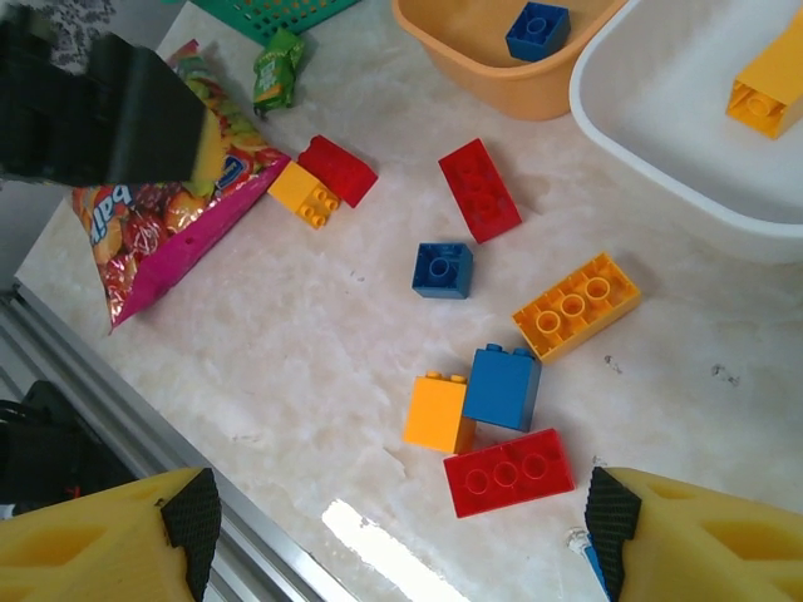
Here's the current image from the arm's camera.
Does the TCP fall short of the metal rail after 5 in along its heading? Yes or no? yes
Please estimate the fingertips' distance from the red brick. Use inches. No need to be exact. 7
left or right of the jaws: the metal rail left
